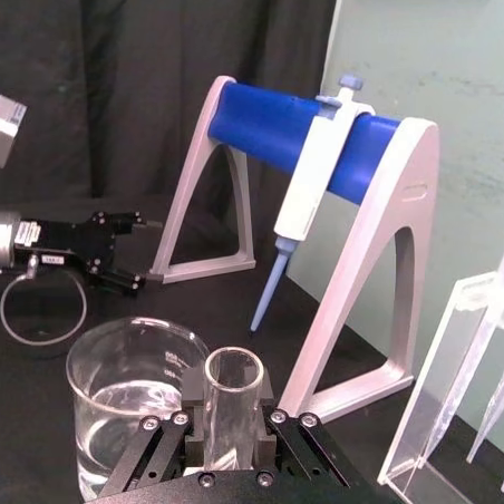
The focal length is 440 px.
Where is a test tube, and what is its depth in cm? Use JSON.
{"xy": [233, 369], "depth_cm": 14.1}
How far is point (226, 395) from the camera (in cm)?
12.8
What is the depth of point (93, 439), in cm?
27.0
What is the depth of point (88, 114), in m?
0.83
